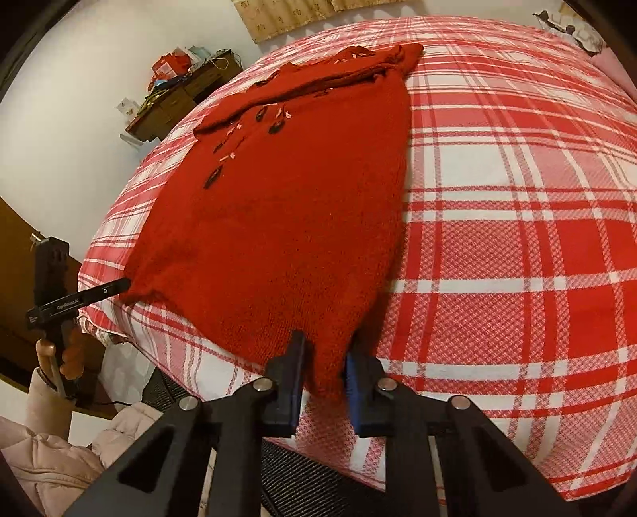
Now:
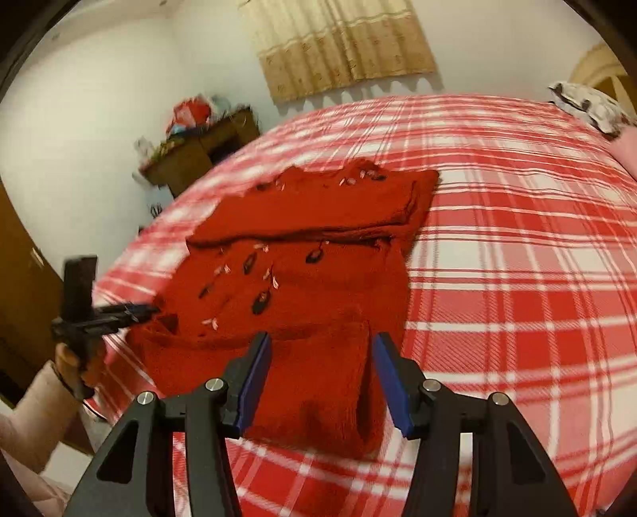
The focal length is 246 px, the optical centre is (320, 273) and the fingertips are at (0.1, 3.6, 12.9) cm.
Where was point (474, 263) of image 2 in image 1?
[461, 82]
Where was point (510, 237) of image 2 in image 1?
[490, 75]
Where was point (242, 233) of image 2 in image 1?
[250, 102]
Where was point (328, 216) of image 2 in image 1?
[329, 72]
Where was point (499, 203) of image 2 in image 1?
[478, 61]
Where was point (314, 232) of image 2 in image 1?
[318, 83]
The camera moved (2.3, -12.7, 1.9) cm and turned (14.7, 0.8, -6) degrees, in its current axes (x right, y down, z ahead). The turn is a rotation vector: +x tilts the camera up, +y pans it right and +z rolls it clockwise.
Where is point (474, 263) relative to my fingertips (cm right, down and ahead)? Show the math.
Match in image 1: (461, 82)
Lens distortion: too large to triangulate
Depth by eye: about 19.2 cm
Right of the camera: about 14.0 cm
Down from the camera: about -0.9 cm
Offset = (right, down, depth) - fingertips = (14.0, -0.9, 19.2) - (0.1, 3.6, 12.9) = (13.9, -4.5, 6.3) cm
Between the fingers? no
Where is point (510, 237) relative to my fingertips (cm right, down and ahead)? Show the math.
Match in image 1: (490, 75)
Lens distortion: too large to triangulate
Depth by eye: about 19.5 cm
Right of the camera: about 19.6 cm
Down from the camera: about -3.8 cm
Offset = (right, down, depth) - fingertips = (19.6, -3.8, 19.5) - (0.1, 3.6, 12.9) = (19.5, -7.4, 6.6) cm
Between the fingers? no
